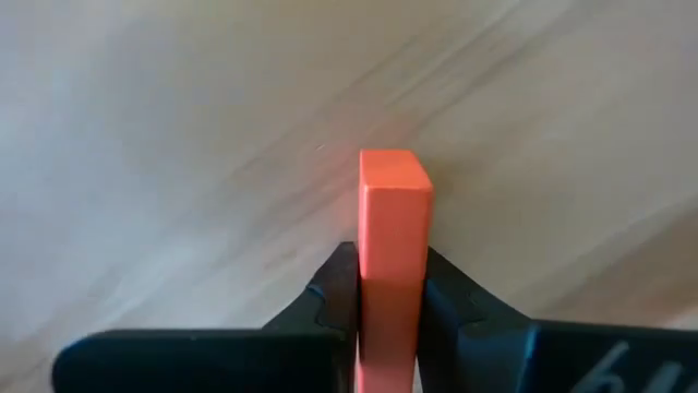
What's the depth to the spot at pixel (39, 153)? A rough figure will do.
10 cm

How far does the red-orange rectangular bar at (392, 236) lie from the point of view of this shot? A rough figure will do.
7 cm

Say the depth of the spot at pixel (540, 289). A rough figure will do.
12 cm

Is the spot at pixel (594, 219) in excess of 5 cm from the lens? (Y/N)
Y

